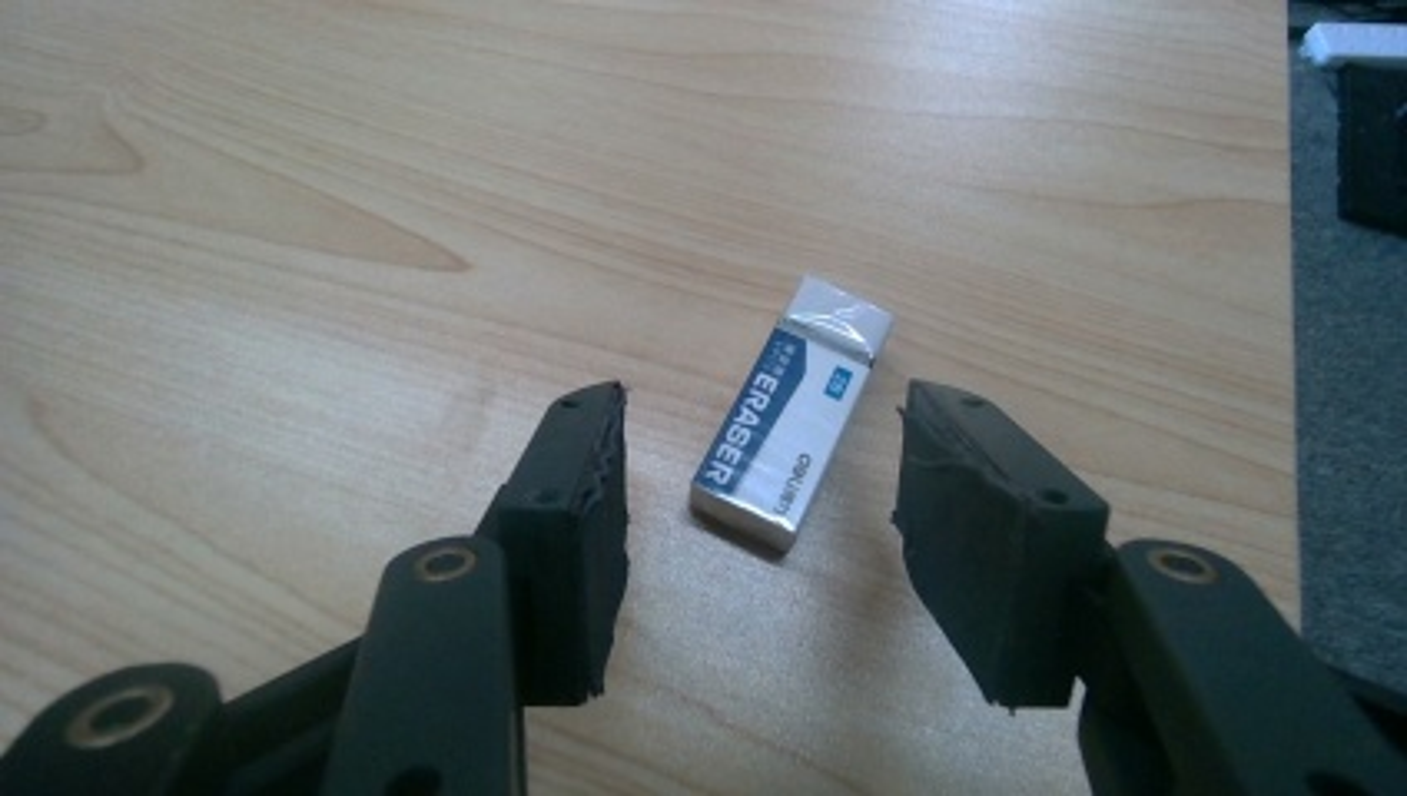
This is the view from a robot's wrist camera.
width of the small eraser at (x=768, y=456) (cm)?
1.6 cm.
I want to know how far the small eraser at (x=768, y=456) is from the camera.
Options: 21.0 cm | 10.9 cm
10.9 cm
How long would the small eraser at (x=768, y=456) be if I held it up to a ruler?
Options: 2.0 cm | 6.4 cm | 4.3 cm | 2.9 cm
4.3 cm
